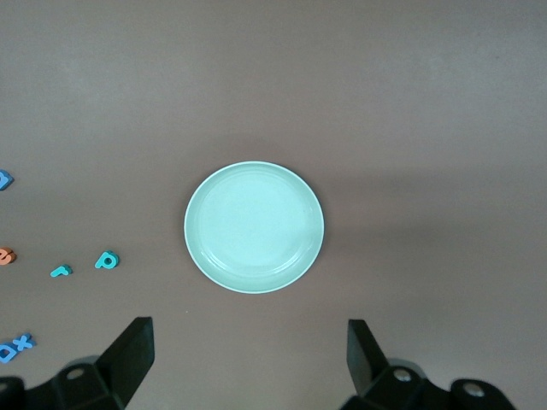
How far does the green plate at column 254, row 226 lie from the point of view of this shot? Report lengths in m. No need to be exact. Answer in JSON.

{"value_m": 0.50}

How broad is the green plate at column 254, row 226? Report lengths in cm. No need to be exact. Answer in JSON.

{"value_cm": 20}

